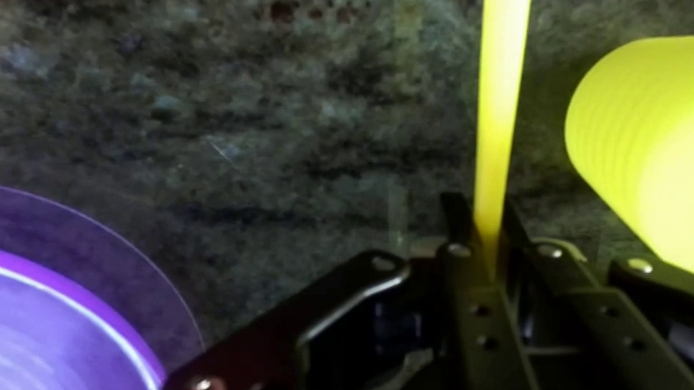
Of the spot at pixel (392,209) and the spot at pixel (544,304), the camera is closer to the spot at pixel (544,304).
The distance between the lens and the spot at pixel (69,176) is 18.0 cm.
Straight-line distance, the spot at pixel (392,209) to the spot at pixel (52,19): 12.4 cm.
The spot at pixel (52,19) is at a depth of 16.1 cm.
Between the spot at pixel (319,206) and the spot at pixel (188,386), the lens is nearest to the spot at pixel (188,386).
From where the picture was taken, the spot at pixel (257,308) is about 20.7 cm away.
